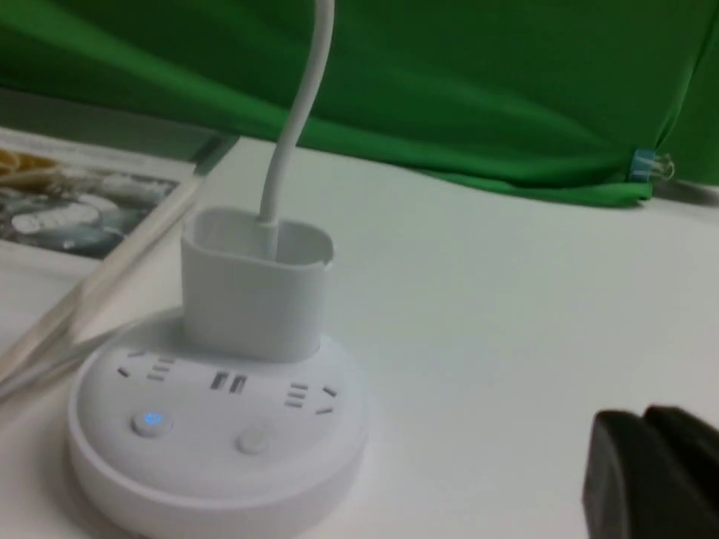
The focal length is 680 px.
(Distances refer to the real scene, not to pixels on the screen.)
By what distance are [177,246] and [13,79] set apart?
28.5 cm

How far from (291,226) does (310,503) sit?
0.125 m

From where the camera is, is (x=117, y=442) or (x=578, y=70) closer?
(x=117, y=442)

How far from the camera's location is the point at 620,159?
1.781 ft

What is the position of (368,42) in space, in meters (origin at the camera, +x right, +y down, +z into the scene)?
(0.007, -0.176, 0.528)

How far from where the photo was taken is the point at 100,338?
0.347 m

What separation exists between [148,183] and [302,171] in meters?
0.135

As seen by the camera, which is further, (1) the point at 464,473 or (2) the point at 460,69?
(2) the point at 460,69

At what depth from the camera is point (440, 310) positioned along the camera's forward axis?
0.405m

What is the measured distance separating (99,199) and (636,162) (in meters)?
0.400

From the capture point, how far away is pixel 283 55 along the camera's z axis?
57.4 centimetres

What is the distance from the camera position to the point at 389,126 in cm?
56.3

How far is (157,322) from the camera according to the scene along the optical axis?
334mm

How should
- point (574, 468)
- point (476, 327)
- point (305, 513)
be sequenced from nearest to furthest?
1. point (305, 513)
2. point (574, 468)
3. point (476, 327)

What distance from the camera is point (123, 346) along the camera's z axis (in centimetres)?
31.8

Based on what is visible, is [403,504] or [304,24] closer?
[403,504]

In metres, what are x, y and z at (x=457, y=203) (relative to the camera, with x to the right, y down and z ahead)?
(0.076, -0.051, 0.524)

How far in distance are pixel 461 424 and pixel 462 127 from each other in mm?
297

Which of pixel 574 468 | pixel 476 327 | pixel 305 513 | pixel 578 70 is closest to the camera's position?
pixel 305 513

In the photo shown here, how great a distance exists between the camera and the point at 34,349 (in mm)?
317

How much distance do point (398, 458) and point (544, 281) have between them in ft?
0.632

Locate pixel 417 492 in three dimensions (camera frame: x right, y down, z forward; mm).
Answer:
(25, 95, 288)

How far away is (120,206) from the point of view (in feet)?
1.344
